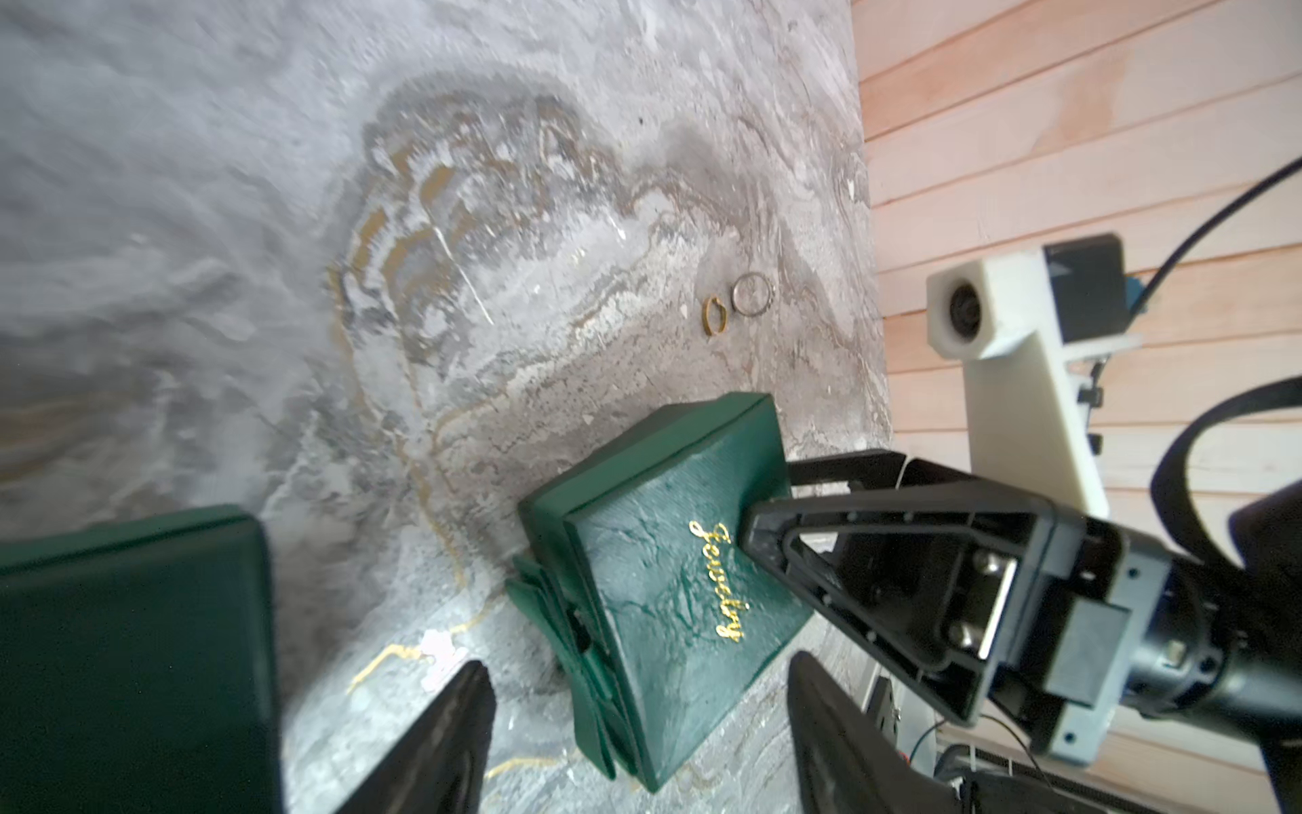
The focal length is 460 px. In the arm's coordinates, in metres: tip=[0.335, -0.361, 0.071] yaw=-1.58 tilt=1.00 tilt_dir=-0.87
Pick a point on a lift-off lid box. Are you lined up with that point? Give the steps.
Lift-off lid box: pixel (654, 564)
Where the gripper would land if lowered vertically: (495, 621)
Gap right in the image ≈ 0.028 m
Gap up in the image ≈ 0.015 m
Image right, in the arm's axes = (cos(yaw), sin(yaw)) = (cos(-1.58), sin(-1.58)) = (-0.009, -1.000)
Image up, in the arm's axes = (-sin(yaw), cos(yaw)) = (1.000, -0.009)
Move = gap right × image right + gap up × image up = 0.028 × (-0.009, -1.000) + 0.015 × (1.000, -0.009) = (0.015, -0.028) m
New position = tip + move = (0.335, -0.361) + (0.015, -0.028) = (0.350, -0.389) m
Length of the move = √(0.015² + (-0.028)²) = 0.032 m
Lined up (within 0.02 m)? 0.032 ≥ 0.02, so no
